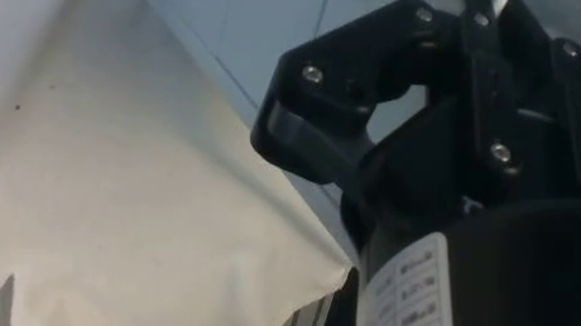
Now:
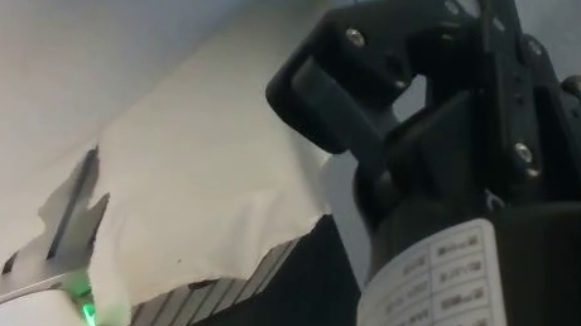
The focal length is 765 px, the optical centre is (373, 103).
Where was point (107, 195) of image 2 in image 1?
[12, 276]
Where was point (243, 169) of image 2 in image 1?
[199, 231]
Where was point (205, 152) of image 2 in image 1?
[129, 218]
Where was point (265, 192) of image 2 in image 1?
[248, 252]
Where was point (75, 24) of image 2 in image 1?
out of view
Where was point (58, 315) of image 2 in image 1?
out of view
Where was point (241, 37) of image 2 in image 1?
[100, 86]
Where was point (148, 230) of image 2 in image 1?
[103, 308]
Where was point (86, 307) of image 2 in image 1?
out of view
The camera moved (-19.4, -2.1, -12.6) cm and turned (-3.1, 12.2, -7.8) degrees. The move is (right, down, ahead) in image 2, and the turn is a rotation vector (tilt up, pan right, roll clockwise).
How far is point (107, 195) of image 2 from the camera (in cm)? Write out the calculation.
Same point in image 1: (12, 276)
Lens distortion: small
Corrected for the turn = (12, 276) rotated by (3.1, -12.2, 7.8) degrees = (-229, 185)
Shift in x = -229 - 107 = -336 px
Pixels from centre = -229 - 373 = -602 px
Depth = (focal length * move right - pixels from centre * move ahead) / shift = (765 * (-19.4) - (-602) * (-12.6)) / (-336) = (-14841 - 7585.2) / (-336) = -22426.2 / (-336) = 66.7 cm
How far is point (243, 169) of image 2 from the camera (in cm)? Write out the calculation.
Same point in image 1: (199, 231)
Lens distortion: small
Corrected for the turn = (199, 231) rotated by (3.1, -12.2, 7.8) degrees = (4, 159)
Shift in x = 4 - 243 = -239 px
Pixels from centre = 4 - 373 = -369 px
Depth = (focal length * move right - pixels from centre * move ahead) / shift = (765 * (-19.4) - (-369) * (-12.6)) / (-239) = (-14841 - 4649.4) / (-239) = -19490.4 / (-239) = 81.5 cm
